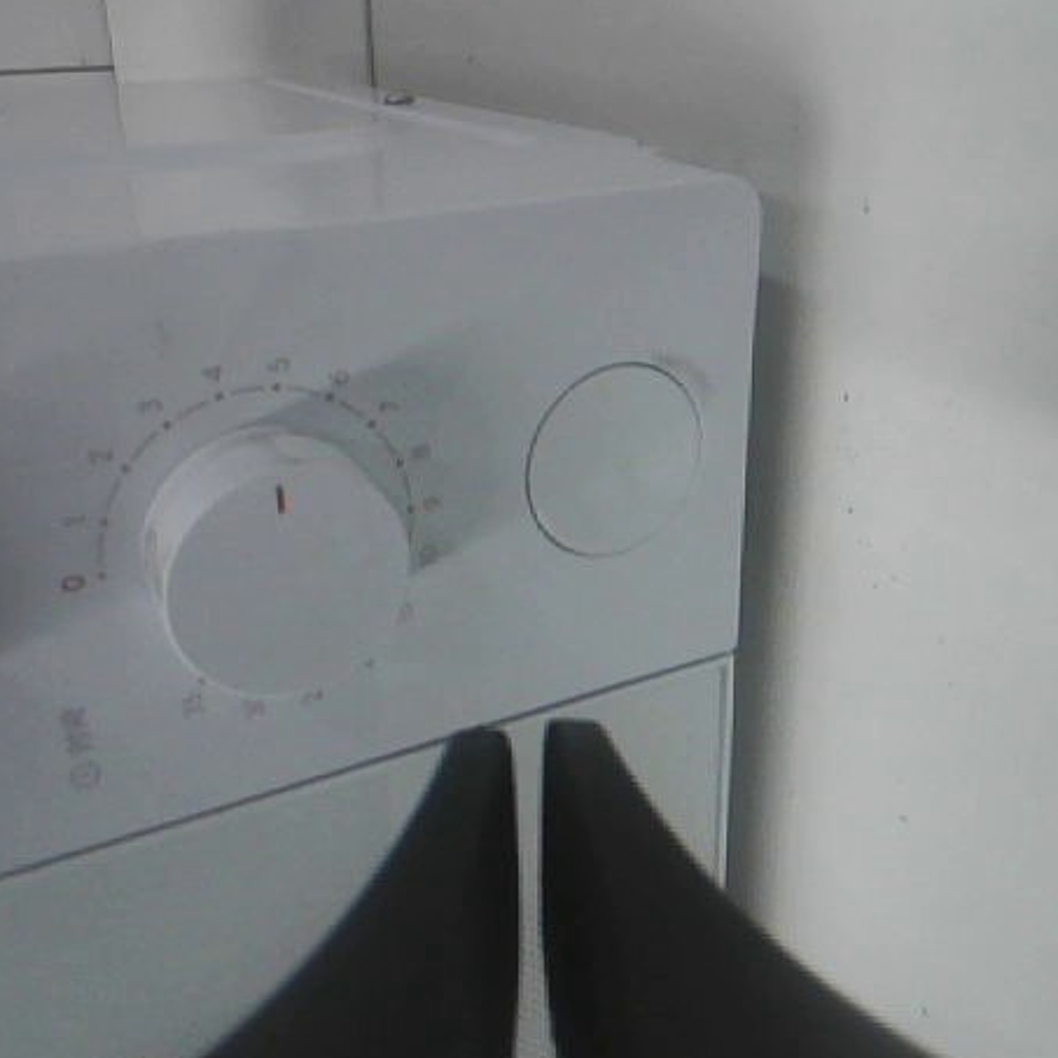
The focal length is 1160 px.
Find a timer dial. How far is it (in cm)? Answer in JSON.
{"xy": [279, 564], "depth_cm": 16.5}
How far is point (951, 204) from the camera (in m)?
0.185
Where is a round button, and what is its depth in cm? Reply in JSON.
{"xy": [617, 454], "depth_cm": 20.4}
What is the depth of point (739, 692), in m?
0.255
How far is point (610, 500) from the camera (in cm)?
20.7
